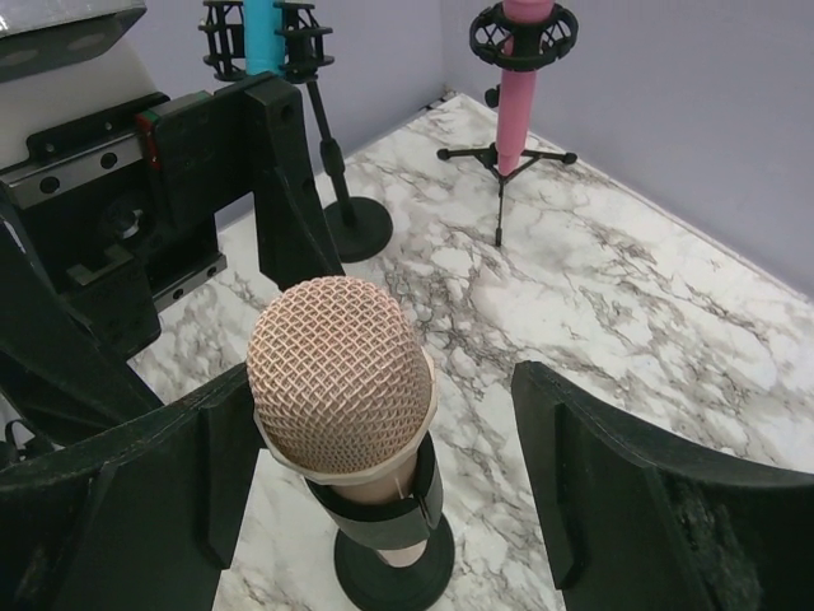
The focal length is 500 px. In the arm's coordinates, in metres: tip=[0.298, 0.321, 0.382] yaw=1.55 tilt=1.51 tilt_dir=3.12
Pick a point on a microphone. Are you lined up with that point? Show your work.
Microphone: pixel (340, 369)
Where the gripper would land if lowered straight down: (440, 570)
Error right in the image ≈ -0.008 m
Error up in the image ≈ -0.016 m (measured in the arm's xy plane; from this camera angle, the point appears above the landing spot)
Image right, in the arm's axes = (cos(yaw), sin(yaw)) = (cos(1.55), sin(1.55)) = (0.021, 1.000)
Image up, in the arm's axes = (-sin(yaw), cos(yaw)) = (-1.000, 0.021)
Move = error right × image right + error up × image up = -0.008 × (0.021, 1.000) + (-0.016) × (-1.000, 0.021) = (0.016, -0.008) m
Goal = tip + move = (0.298, 0.321) + (0.016, -0.008) = (0.314, 0.313) m
Distance to move = √(0.016² + (-0.008)²) = 0.018 m
Lined up (within 0.02 m)? 0.018 < 0.02, so yes
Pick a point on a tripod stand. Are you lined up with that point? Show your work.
Tripod stand: pixel (518, 47)
Where the gripper would land if lowered straight down: (440, 570)
Error right in the image ≈ 0.097 m
Error up in the image ≈ 0.369 m
Image right, in the arm's axes = (cos(yaw), sin(yaw)) = (cos(1.55), sin(1.55)) = (0.021, 1.000)
Image up, in the arm's axes = (-sin(yaw), cos(yaw)) = (-1.000, 0.021)
Move = error right × image right + error up × image up = 0.097 × (0.021, 1.000) + 0.369 × (-1.000, 0.021) = (-0.367, 0.105) m
Goal = tip + move = (0.298, 0.321) + (-0.367, 0.105) = (-0.069, 0.426) m
Distance to move = √((-0.367)² + 0.105²) = 0.382 m
Lined up (within 0.02 m)? 0.382 ≥ 0.02, so no
